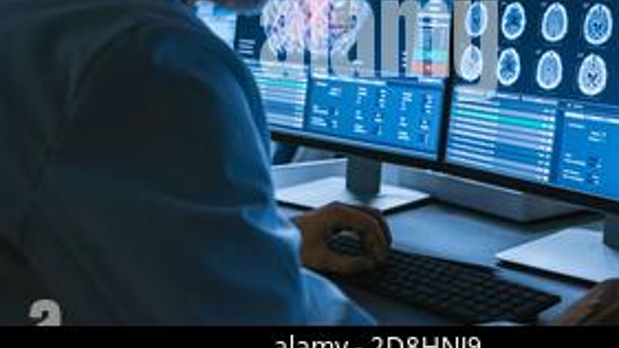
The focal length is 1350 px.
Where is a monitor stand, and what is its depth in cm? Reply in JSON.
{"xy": [611, 254], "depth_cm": 179.4}
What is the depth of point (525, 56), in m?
1.852
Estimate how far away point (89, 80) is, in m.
1.255
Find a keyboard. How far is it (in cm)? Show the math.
Pixel: (448, 287)
Edge pixels: (331, 247), (549, 307)
Size in the image = sqrt((549 - 331)^2 + (307 - 247)^2) = 226 px
True size ≈ 27.6 cm
Distance = focal length * true size / size in the image = 1350 * 27.6 / 226 = 164.9 cm
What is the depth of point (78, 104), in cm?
125.3
